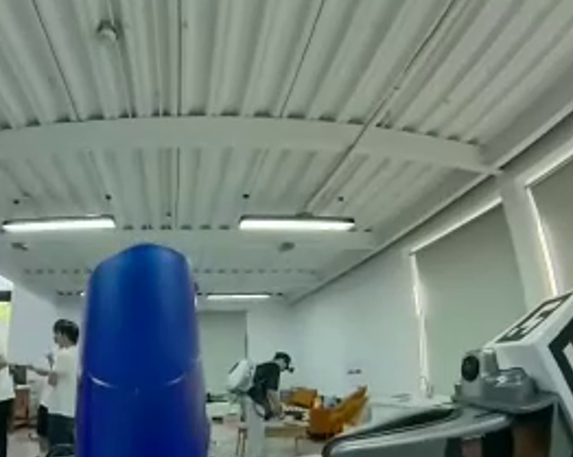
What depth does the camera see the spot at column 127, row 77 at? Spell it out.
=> one hundred eighty-five centimetres
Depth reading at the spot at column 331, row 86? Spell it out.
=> two hundred thirty-one centimetres
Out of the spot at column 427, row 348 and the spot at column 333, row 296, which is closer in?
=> the spot at column 427, row 348
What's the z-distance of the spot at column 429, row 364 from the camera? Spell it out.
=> three hundred ninety-six centimetres
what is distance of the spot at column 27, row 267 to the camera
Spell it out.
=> three hundred eighty centimetres
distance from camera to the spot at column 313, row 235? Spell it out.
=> four hundred fifty centimetres
